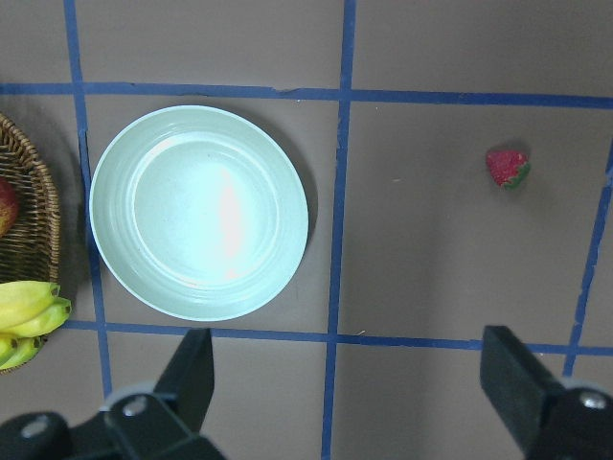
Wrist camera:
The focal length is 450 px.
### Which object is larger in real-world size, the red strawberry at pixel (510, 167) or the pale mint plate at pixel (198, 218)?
The pale mint plate.

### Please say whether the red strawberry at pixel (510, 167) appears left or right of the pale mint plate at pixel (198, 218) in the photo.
Right.

